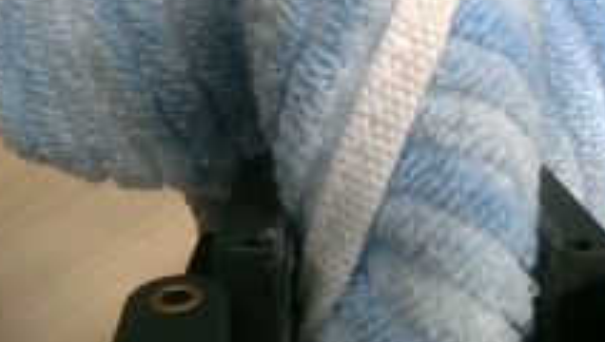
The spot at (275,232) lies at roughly 0.079 metres from the camera.
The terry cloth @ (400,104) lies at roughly 0.076 metres from the camera.
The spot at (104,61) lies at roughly 0.098 metres from the camera.
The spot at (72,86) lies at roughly 0.101 metres from the camera.
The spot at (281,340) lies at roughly 0.079 metres from the camera.
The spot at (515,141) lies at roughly 0.077 metres from the camera.
